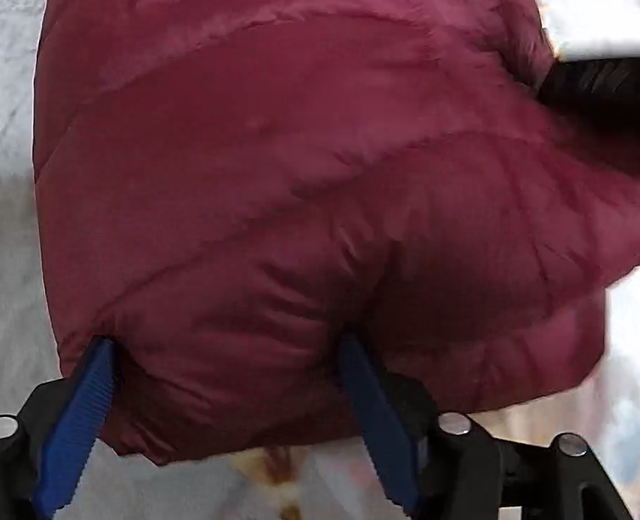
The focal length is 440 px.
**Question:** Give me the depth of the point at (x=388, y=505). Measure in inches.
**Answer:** Around 7.2 in

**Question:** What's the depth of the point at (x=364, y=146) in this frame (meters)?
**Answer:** Around 0.110 m

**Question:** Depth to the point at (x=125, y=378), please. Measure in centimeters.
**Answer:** Around 11.2 cm

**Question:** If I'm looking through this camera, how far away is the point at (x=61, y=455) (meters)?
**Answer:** Around 0.069 m

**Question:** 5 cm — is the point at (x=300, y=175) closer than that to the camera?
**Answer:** No

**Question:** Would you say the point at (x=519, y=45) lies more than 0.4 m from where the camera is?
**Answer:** No

